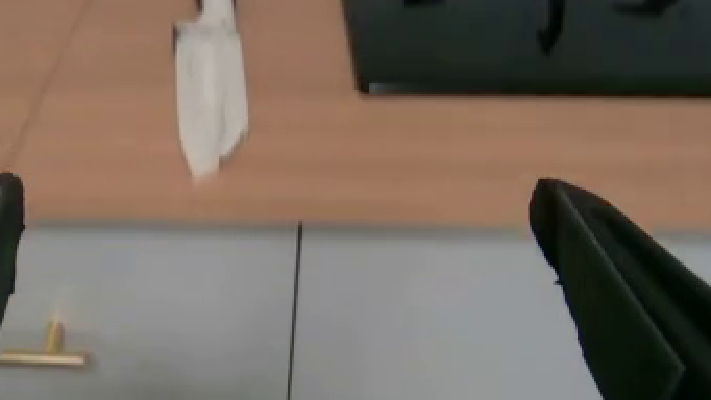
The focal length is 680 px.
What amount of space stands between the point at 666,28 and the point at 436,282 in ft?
0.87

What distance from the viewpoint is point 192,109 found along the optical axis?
37.4cm

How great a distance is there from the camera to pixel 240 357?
460 mm

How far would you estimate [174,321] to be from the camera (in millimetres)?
424

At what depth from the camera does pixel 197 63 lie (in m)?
0.41

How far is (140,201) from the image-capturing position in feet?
1.09

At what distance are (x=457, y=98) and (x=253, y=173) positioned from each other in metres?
0.14

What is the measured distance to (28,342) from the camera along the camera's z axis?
0.42 m

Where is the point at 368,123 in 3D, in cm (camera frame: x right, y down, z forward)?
(0.5, -4.4, 40.1)

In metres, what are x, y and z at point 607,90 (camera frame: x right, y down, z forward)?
(0.151, -0.067, 0.456)

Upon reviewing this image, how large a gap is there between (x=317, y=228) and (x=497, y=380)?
0.22 metres

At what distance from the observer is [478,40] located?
1.594ft

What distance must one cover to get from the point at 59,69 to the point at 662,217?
1.159ft

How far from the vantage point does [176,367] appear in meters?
0.46

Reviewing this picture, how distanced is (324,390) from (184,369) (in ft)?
0.34

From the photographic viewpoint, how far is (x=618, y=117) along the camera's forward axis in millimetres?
437

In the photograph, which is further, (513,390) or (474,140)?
(513,390)

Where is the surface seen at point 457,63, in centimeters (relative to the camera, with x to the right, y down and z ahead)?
(6.3, -8.8, 46.1)

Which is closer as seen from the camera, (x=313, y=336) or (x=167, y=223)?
(x=167, y=223)

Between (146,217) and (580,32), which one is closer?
(146,217)

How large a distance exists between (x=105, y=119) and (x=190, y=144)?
62 millimetres
